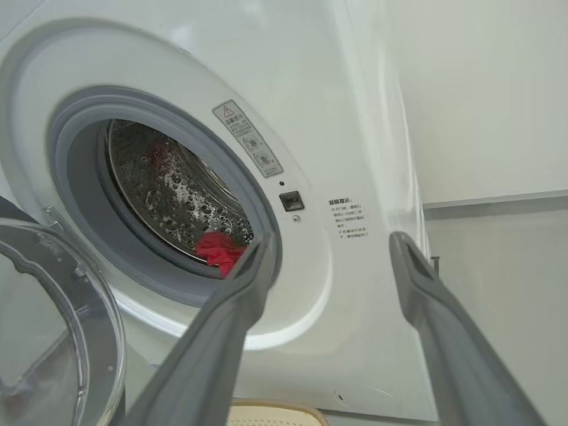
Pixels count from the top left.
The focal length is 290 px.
Prompt: What's the range from the camera to the steel drum at pixel (173,183)?
A. 646 mm
B. 1033 mm
Response: A

Prompt: Is the spot at pixel (437,113) more than 900 mm from where the picture was taken?
A. No
B. Yes
Response: A

Prompt: For this image, determine the depth of the spot at pixel (310,207).
A. 286 mm
B. 75 mm
C. 146 mm
Response: A

Prompt: What distance separates the spot at pixel (283,222) from the camera?
A. 313 mm
B. 1241 mm
C. 784 mm
D. 495 mm
Response: A

Prompt: Could you estimate how far the spot at pixel (209,97) is from the camera?
A. 260 mm
B. 127 mm
Response: A

Prompt: Tell me the distance from the camera to the spot at pixel (251,103).
A. 28 mm
B. 114 mm
C. 232 mm
D. 56 mm
Response: C

Prompt: Estimate the distance between the camera and the spot at pixel (206,226).
A. 619 mm
B. 1037 mm
C. 370 mm
Response: A

Prompt: Measure the straight-line distance from the steel drum at pixel (173,183) to the spot at pixel (310,207).
A. 158 mm
B. 94 mm
C. 446 mm
D. 266 mm
Response: C

